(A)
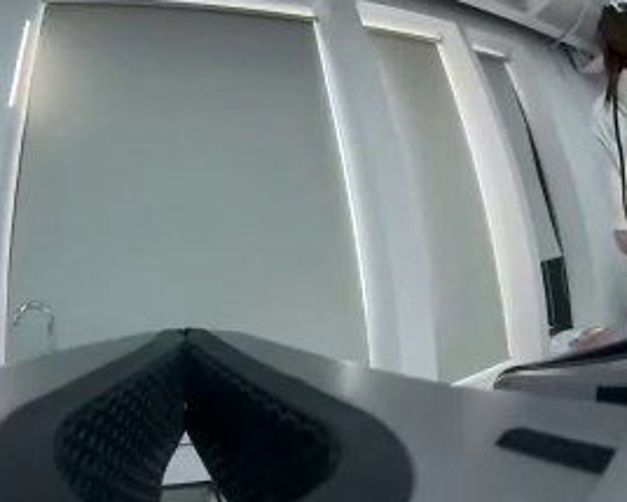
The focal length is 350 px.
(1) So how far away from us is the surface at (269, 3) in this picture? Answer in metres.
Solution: 1.66
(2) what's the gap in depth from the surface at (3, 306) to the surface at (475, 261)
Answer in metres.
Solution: 1.07
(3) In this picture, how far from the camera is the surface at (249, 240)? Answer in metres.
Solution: 1.50
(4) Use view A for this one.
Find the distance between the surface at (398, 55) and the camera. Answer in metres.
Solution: 2.08
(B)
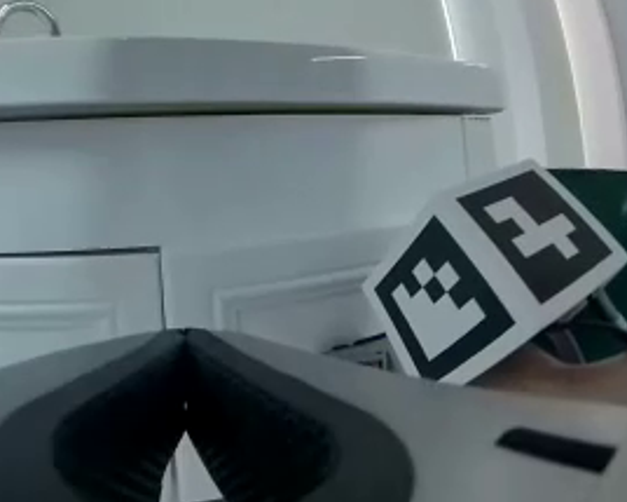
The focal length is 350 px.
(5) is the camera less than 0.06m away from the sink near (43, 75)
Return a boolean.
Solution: False
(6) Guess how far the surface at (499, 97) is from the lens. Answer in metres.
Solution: 0.36
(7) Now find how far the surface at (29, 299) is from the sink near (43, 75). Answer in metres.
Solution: 0.15
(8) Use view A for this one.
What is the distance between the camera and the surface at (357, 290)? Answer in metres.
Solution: 1.71
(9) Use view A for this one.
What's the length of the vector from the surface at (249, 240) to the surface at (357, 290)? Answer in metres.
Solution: 0.55
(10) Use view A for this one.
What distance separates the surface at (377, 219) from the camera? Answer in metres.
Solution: 1.65
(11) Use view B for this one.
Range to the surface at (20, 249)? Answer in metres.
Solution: 0.18
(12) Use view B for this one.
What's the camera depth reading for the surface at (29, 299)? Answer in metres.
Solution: 0.19
